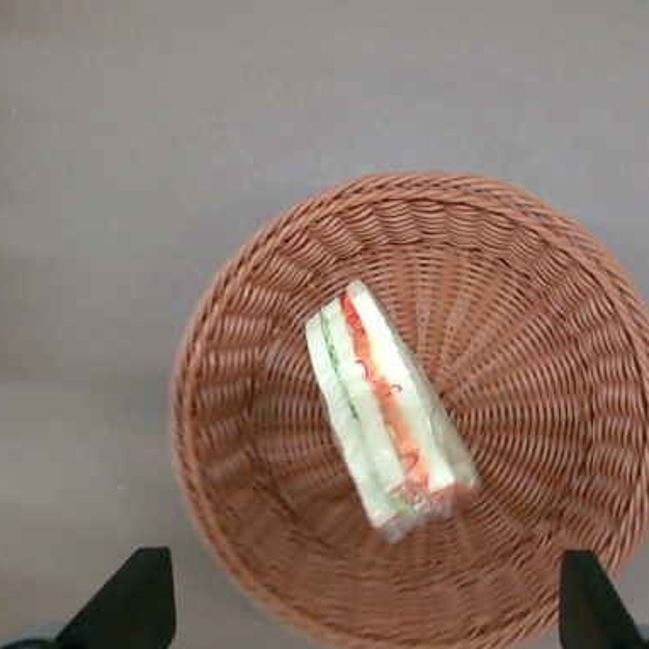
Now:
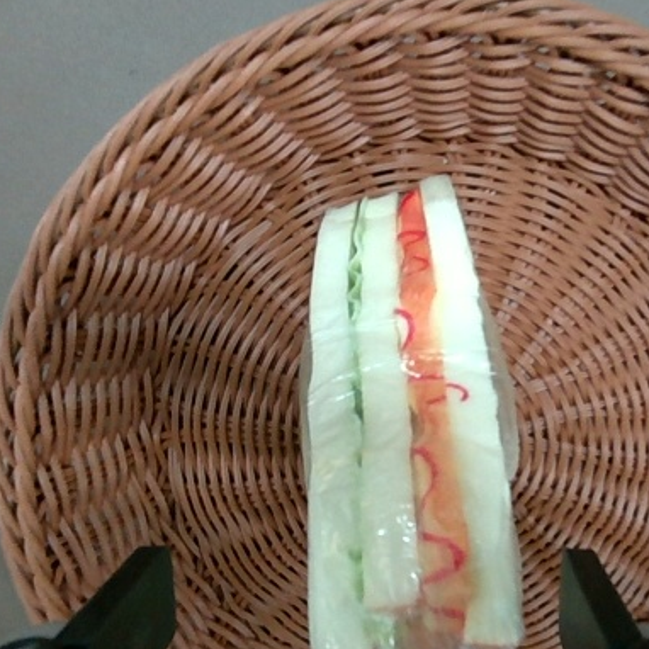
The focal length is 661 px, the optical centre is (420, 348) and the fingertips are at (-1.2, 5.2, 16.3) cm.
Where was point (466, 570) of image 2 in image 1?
[420, 462]
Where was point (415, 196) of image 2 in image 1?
[346, 296]
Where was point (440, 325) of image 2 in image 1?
[378, 360]
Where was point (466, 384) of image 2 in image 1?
[398, 383]
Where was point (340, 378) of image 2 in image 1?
[341, 404]
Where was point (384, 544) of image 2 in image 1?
[383, 464]
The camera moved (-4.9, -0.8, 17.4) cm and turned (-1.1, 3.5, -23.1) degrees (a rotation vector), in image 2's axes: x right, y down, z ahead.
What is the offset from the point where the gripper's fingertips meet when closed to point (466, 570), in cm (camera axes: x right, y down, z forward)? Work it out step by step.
Match in image 1: (420, 462)
Lens distortion: small
Without the rotation = (420, 462) rotated by (1.1, -3.5, 23.1) degrees = (338, 433)
Parallax in y = 433 - 570 = -137 px
Pixels from centre = 433 - 348 = 85 px
Depth = (focal length × move down - pixels from centre × move ahead) / parallax = (661 × (-0.8) - 85 × 17.4) / (-137) = (-528.8 - 1479) / (-137) = -2007.8 / (-137) = 14.7 cm
Right of the camera = (x - centre x) × depth / focal length = (466 - 420) × 14.7 / 661 = 1.0 cm
Down from the camera = (y - centre y) × depth / focal length = (570 - 348) × 14.7 / 661 = 4.9 cm
Offset = (right, down, depth) - fingertips = (1.0, 4.9, 14.7) - (-1.2, 5.2, 16.3) = (2.2, -0.3, -1.6) cm
Would the fingertips close on that exact spot? maybe
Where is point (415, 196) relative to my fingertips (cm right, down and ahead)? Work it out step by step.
Match in image 1: (346, 296)
Lens distortion: small
Without the rotation = (346, 296) rotated by (1.1, -3.5, 23.1) degrees = (335, 250)
Parallax in x = 335 - 415 = -80 px
Pixels from centre = 335 - 420 = -85 px
Depth = (focal length × move right - pixels from centre × move ahead) / parallax = (661 × (-4.9) - (-85) × 17.4) / (-80) = (-3238.9 - (-1479)) / (-80) = -1759.9 / (-80) = 22.0 cm
Right of the camera = (x - centre x) × depth / focal length = (415 - 420) × 22.0 / 661 = -0.2 cm
Down from the camera = (y - centre y) × depth / focal length = (196 - 348) × 22.0 / 661 = -5.1 cm
Offset = (right, down, depth) - fingertips = (-0.2, -5.1, 22.0) - (-1.2, 5.2, 16.3) = (1.0, -10.3, 5.7) cm
Would the fingertips close on that exact spot? no
